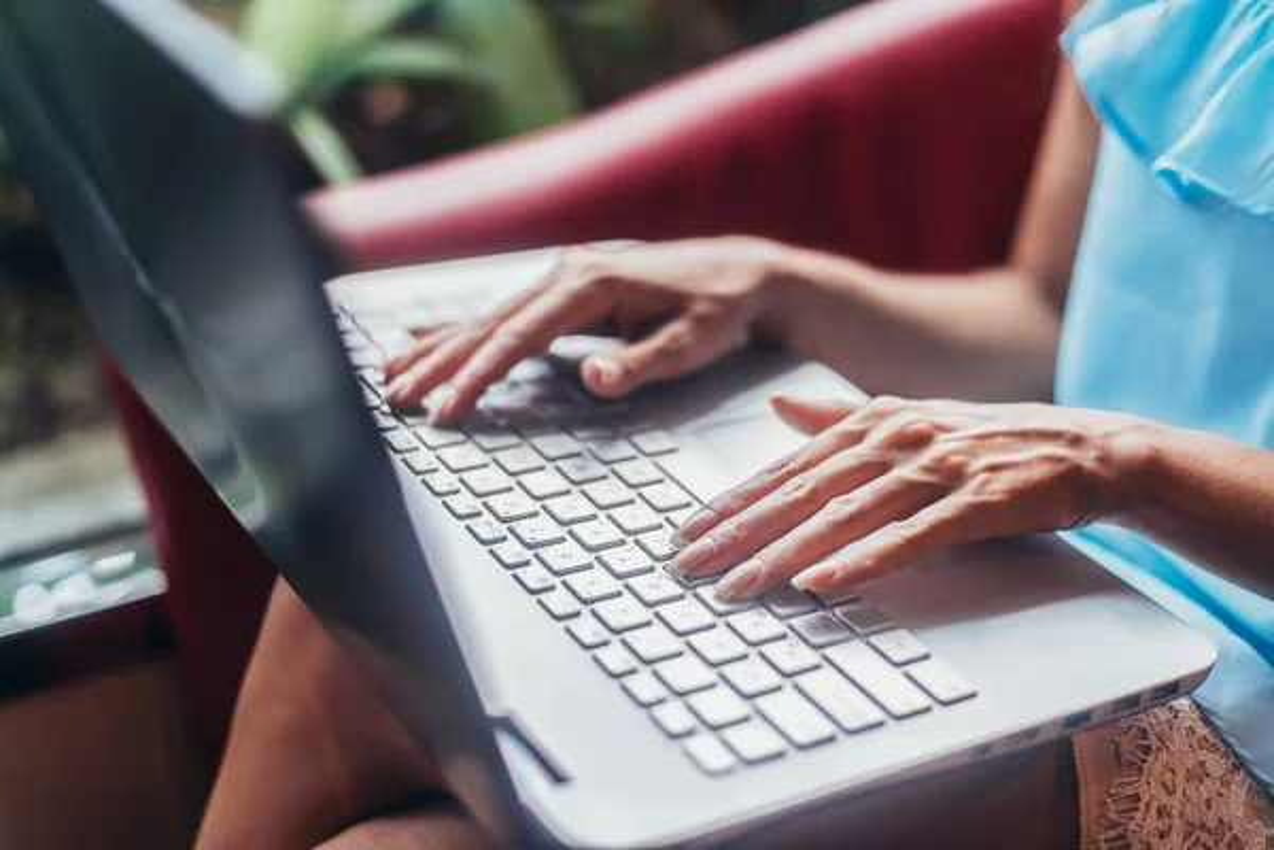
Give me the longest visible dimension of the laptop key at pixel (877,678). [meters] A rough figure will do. 0.04 m.
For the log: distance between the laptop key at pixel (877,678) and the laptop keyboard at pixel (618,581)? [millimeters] 110 mm.
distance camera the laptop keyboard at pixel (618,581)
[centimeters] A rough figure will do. 84 cm.
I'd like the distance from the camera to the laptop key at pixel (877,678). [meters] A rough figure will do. 0.79 m.
